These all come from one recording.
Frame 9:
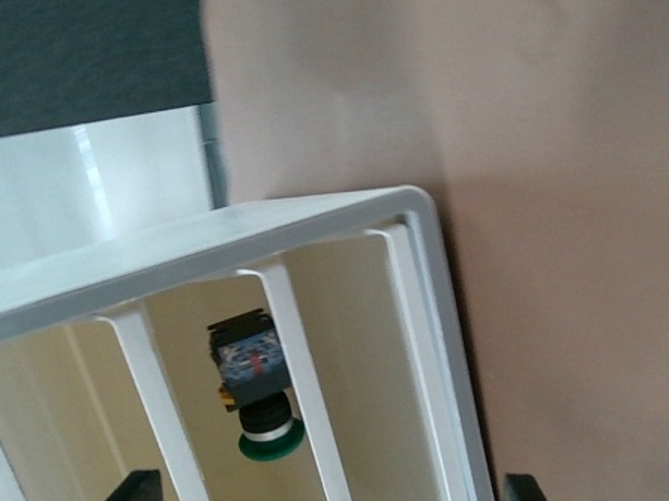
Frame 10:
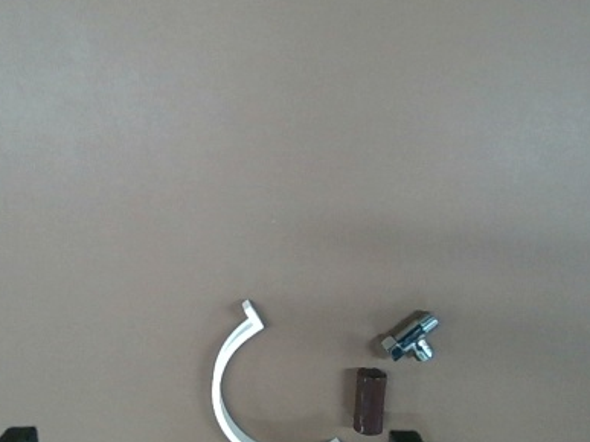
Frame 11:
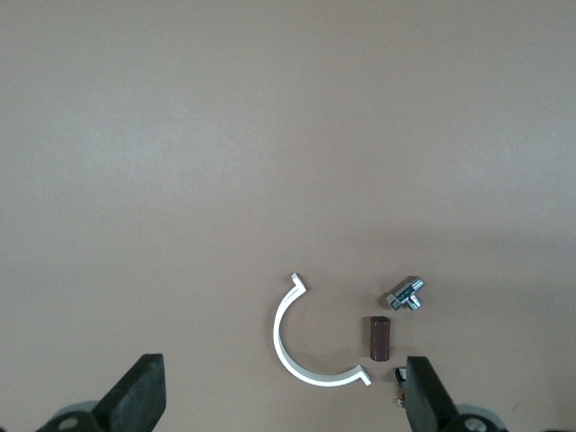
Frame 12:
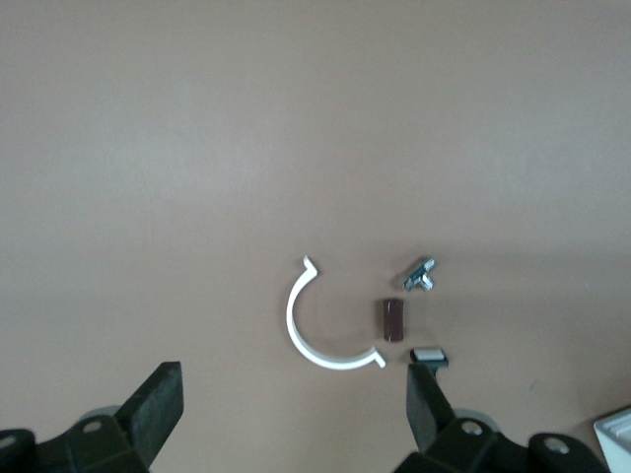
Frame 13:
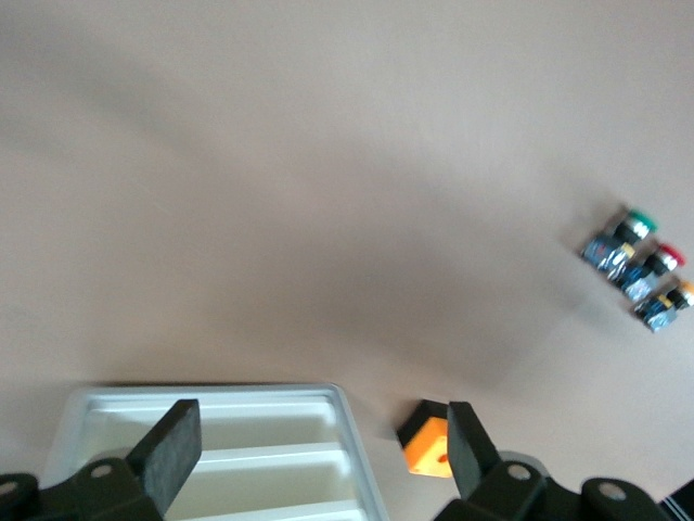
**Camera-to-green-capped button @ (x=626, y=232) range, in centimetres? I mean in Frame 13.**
49.3 cm

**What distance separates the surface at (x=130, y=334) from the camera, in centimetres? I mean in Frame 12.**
58.7 cm

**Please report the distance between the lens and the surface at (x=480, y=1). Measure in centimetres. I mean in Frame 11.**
57.7 cm

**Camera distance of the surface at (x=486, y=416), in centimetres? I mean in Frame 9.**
31.5 cm

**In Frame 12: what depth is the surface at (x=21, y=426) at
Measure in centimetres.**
60.1 cm

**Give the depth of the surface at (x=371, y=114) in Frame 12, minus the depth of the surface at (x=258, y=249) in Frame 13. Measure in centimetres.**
14.1 cm

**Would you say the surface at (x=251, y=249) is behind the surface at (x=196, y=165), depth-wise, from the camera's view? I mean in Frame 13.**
yes

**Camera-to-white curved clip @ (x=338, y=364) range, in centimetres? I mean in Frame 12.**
58.0 cm

